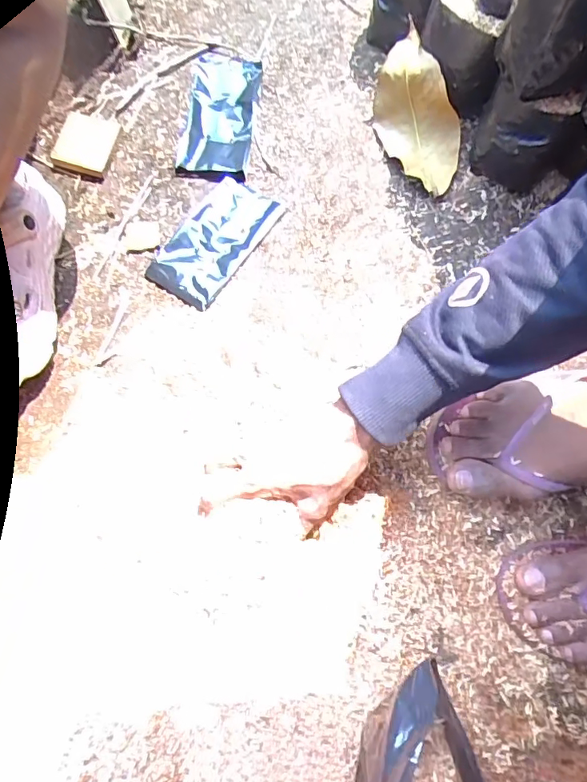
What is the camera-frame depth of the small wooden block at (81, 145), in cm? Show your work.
Opposite edges: (95, 116), (73, 173)
Real size parallel to the image plane ≈ 6.6 cm
Apparent size = √((95 − 73)² + (173 − 116)²) = 61 px
Focal length ≈ 500 px
Distance = focal length × real size ÷ apparent size = 500 × 6.6 ÷ 61 = 54.1 cm
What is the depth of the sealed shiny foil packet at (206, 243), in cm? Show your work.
Opposite edges: (255, 191), (171, 294)
Real size parallel to the image plane ≈ 14.0 cm
Apparent size = √((255 − 171)² + (294 − 191)²) = 133 px
Distance = focal length × real size ÷ apparent size = 500 × 14.0 ÷ 133 = 52.6 cm
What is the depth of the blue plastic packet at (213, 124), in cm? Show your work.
Opposite edges: (229, 57), (208, 174)
Real size parallel to the image plane ≈ 13.4 cm
Apparent size = √((229 − 208)² + (174 − 57)²) = 119 px
Distance = focal length × real size ÷ apparent size = 500 × 13.4 ÷ 119 = 56.3 cm
